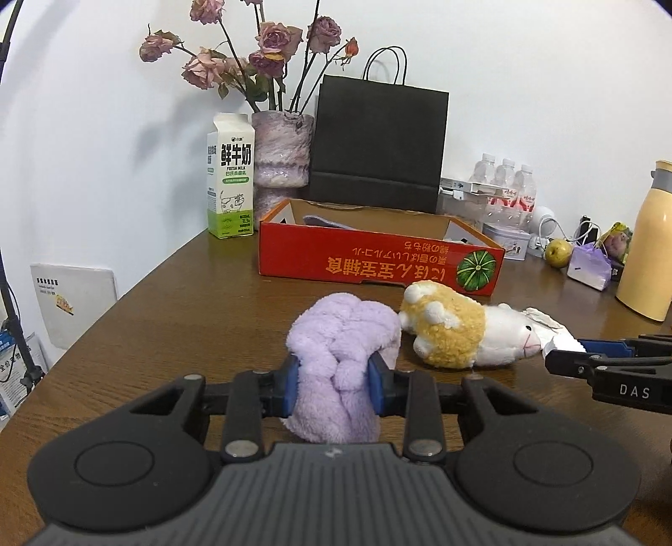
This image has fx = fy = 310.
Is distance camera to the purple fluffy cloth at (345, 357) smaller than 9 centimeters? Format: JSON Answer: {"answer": false}
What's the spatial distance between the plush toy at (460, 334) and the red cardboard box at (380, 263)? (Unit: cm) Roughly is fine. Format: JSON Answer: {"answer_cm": 18}
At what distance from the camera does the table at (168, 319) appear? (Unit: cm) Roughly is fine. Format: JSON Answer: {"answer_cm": 28}
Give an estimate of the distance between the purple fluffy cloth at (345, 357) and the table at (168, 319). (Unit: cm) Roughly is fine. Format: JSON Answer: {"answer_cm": 22}
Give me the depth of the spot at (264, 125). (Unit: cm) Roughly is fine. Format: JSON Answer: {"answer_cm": 52}
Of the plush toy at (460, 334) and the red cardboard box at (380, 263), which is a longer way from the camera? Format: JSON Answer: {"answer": "red cardboard box"}
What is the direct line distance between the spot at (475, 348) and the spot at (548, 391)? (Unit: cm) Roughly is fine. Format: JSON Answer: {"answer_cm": 9}
